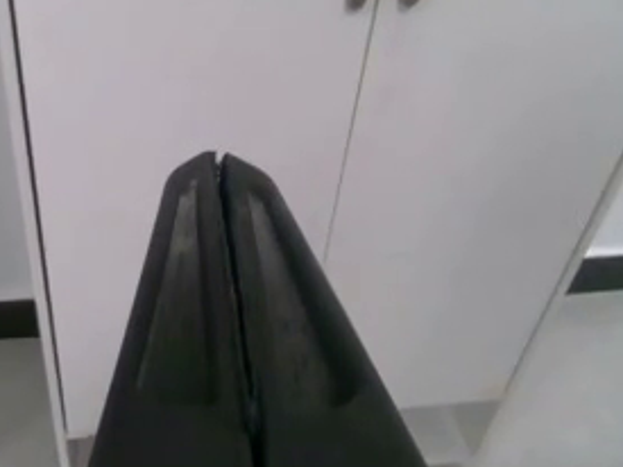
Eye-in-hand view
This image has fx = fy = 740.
Of the pair pixel (44, 30) and pixel (572, 311), the one farther out is pixel (572, 311).
The Euclidean distance from pixel (572, 311) to pixel (19, 134) measures 31.0 in.
Seen from the camera, pixel (347, 26) lies at a depth of 18.3 in.
Pixel (413, 171) appears at a camera distance of 22.0 in.
Pixel (19, 134) has a depth from the camera of 17.5 in.
